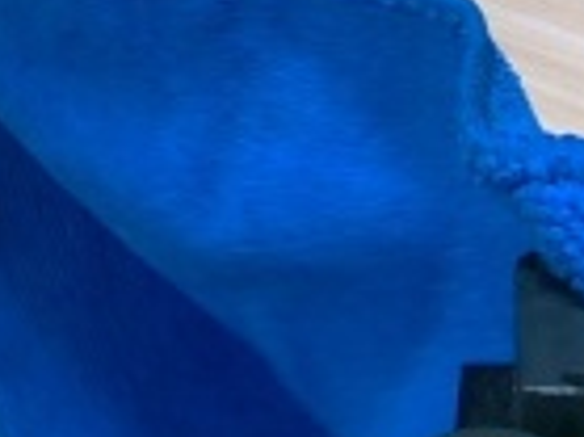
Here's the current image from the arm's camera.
Of the cloth seen at (161, 174) and pixel (401, 94), which lies nearer to the camera?
Pixel (401, 94)
how far apart the cloth seen at (161, 174) and pixel (443, 186)
0.062 meters
Which is nearest the camera out of pixel (523, 367) and pixel (493, 334)?
Pixel (523, 367)
I'd like the distance from the camera to pixel (443, 186).
0.153 meters
So how far away from us is pixel (464, 254) in this picture?
0.151 meters
Along the viewing direction, how far away is pixel (405, 153)?
0.158 meters
what depth is pixel (224, 111) at
0.176 meters
what's the real distance pixel (523, 367) to pixel (224, 111)
0.108 meters
